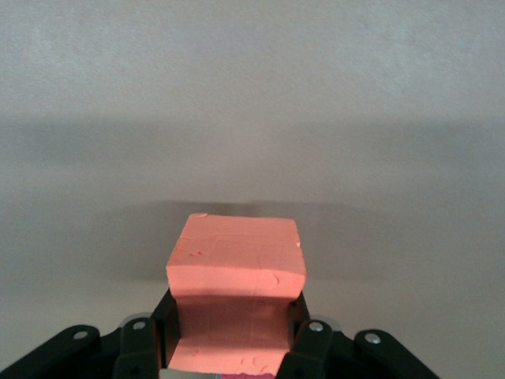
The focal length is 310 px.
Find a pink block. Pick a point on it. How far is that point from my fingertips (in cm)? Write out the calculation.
Where the fingertips would meet: at (235, 308), depth ≈ 16.4 cm
Pink block: at (235, 268), depth ≈ 12.8 cm
Ahead = object depth - fingertip depth = 12.8 - 16.4 = -3.6 cm
Right of the fingertips ≈ 0.2 cm
Down from the fingertips ≈ -3.1 cm
Total distance = sqrt(ahead^2 + right^2 + down^2) = sqrt((-3.6)^2 + 0.2^2 + (-3.1)^2) = 4.8 cm
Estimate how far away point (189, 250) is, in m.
0.139
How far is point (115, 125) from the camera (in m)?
0.217
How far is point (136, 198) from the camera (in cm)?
23.5
